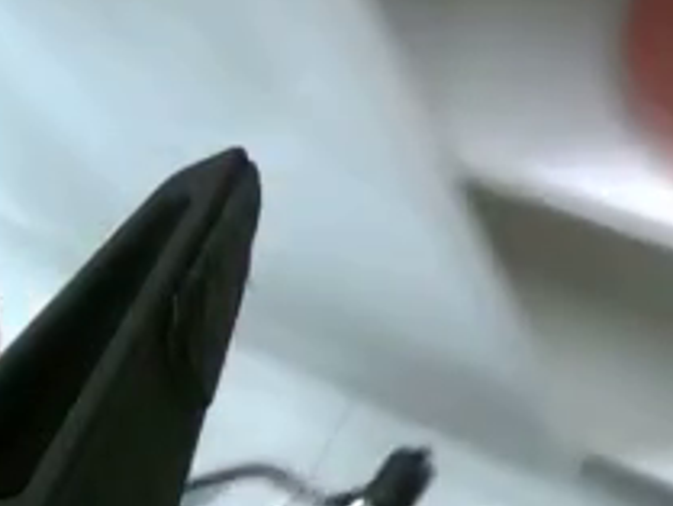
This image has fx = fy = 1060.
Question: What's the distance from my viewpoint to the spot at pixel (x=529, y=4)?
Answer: 37.4 centimetres.

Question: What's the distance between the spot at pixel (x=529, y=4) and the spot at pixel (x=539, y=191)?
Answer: 8.1 centimetres.

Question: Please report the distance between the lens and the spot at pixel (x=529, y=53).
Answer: 36.2 centimetres.

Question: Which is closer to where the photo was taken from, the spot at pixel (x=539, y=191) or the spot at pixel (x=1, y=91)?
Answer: The spot at pixel (x=539, y=191).

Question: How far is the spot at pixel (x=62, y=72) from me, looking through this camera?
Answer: 38.0 centimetres.

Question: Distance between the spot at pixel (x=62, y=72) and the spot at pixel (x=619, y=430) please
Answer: 35.9 centimetres.

